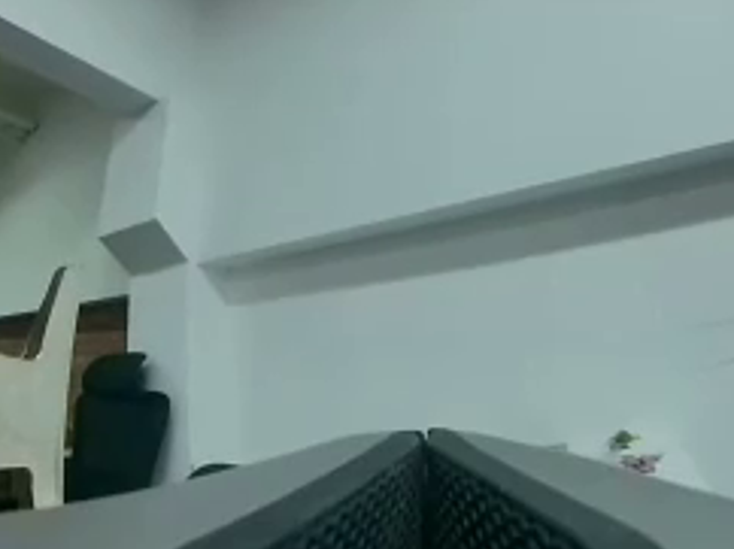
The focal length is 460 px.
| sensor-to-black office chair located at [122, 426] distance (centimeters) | 136.8 |
